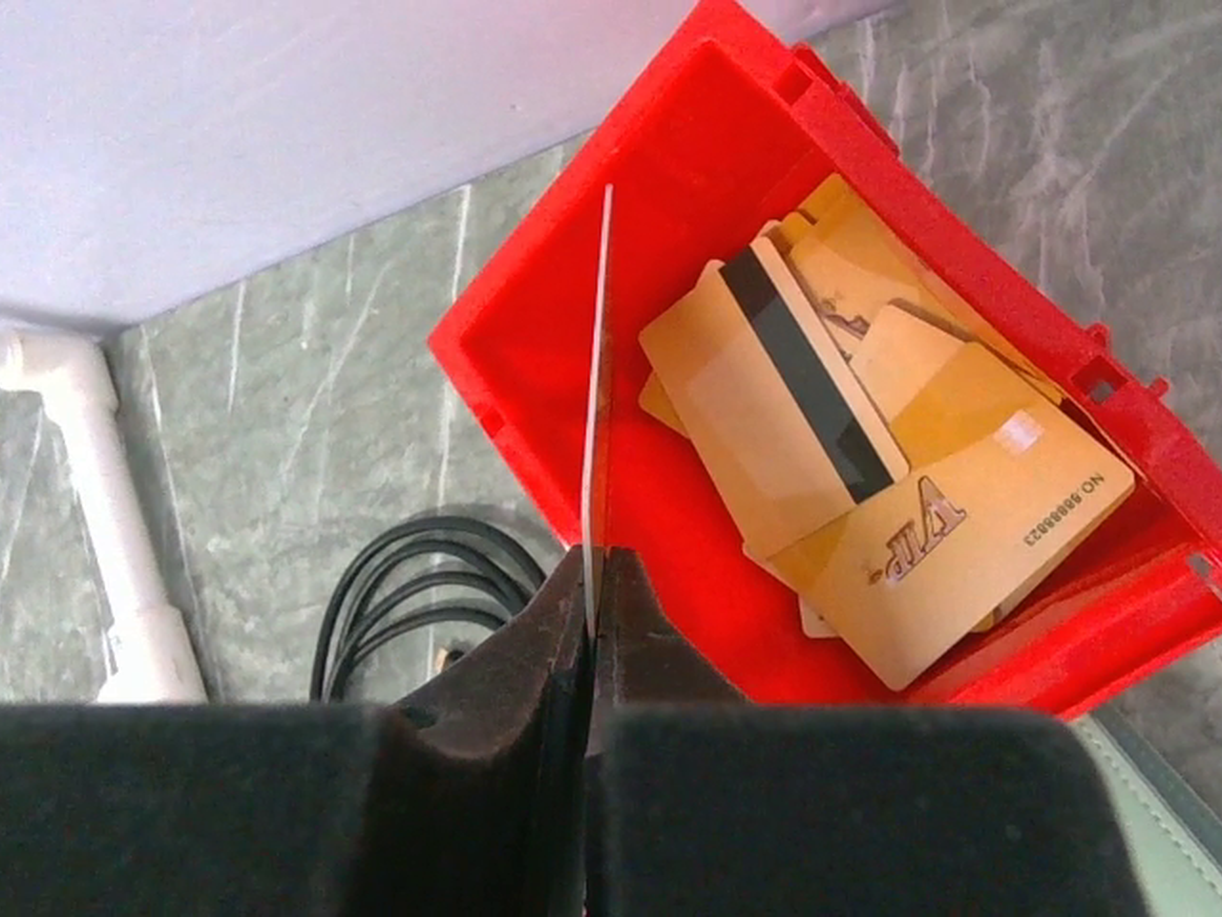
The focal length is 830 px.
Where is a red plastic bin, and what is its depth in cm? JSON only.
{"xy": [736, 125], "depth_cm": 21.6}
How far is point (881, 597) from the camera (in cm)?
23.5
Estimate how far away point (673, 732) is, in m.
0.032
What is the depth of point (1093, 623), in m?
0.182
